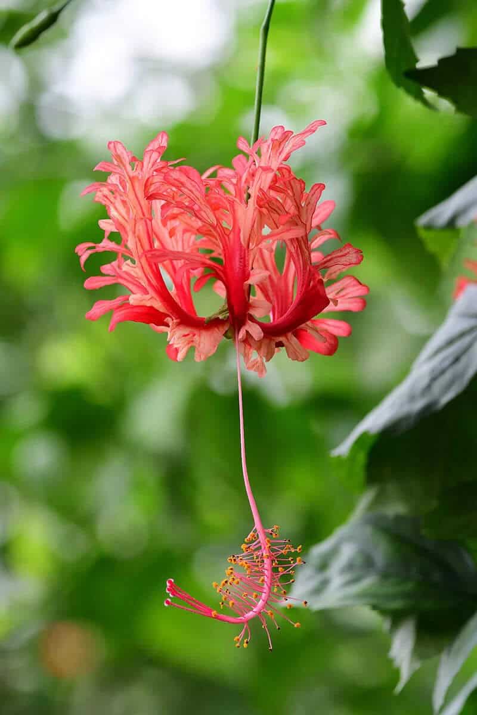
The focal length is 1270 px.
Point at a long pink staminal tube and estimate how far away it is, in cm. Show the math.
Location: (252, 562)
Endpoints: (237, 337), (244, 646)
Size in pixels = √((244 - 237)² + (646 - 337)²) = 309 px
Real size ≈ 7.5 cm
Depth = focal length × real size / size in pixels = 1270 × 7.5 / 309 = 30.8 cm
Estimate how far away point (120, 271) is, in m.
0.305
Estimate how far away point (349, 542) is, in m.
0.402
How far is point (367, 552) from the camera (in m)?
0.401
